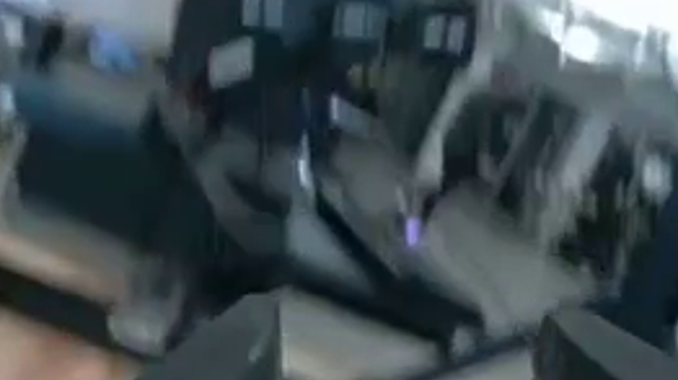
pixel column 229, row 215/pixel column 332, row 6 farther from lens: pixel column 229, row 215
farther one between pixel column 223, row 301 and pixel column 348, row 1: pixel column 223, row 301
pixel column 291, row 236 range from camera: 0.763 m
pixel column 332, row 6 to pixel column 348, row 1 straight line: 0.014 m
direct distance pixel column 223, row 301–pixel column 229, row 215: 0.091 m
